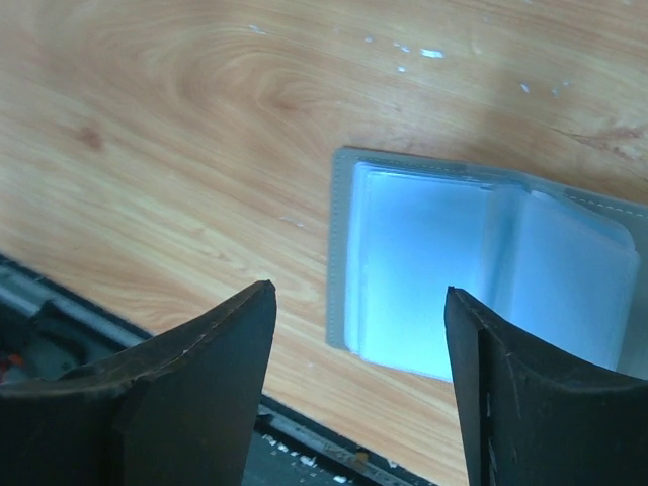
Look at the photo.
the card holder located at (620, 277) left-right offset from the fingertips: right by 3.7 inches
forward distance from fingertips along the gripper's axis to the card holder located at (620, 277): 0.3 inches
